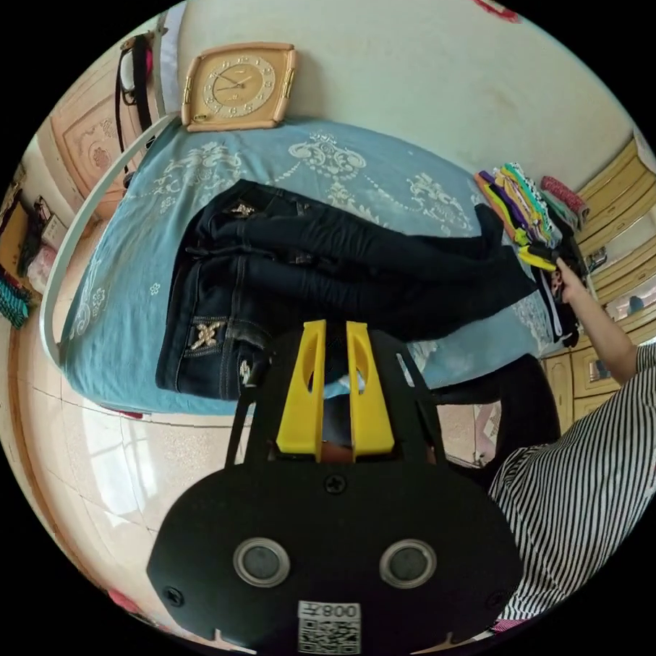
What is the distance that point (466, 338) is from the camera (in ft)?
1.600

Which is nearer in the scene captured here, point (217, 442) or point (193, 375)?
point (193, 375)

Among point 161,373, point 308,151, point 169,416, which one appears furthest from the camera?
point 169,416

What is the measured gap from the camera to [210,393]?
0.315 meters

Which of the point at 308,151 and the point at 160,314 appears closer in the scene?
the point at 160,314

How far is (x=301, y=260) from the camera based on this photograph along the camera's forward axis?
16.53 inches

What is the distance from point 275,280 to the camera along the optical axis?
1.286ft

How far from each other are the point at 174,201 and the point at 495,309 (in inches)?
42.63

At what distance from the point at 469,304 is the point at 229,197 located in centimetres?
70.1

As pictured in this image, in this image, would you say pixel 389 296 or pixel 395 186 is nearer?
pixel 389 296

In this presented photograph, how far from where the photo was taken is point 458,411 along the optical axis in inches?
44.29

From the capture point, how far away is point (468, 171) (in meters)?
0.933

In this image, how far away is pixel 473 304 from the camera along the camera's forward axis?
0.506 m

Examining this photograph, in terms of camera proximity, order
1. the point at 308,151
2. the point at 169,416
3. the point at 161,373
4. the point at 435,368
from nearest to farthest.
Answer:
the point at 161,373
the point at 435,368
the point at 308,151
the point at 169,416

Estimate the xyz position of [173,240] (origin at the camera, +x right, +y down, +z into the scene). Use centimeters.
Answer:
(-38.5, -21.6, 39.1)

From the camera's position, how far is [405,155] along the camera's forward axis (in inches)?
29.44

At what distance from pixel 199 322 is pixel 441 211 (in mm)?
904

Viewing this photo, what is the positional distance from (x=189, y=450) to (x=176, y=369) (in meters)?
0.897

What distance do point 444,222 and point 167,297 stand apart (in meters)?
0.920

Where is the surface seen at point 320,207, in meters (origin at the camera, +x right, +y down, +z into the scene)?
(-0.021, -0.325, 0.497)

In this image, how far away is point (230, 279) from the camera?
1.217ft

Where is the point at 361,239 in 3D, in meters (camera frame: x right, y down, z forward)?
(0.077, -0.204, 0.437)

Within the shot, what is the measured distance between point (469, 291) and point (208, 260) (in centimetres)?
68.6
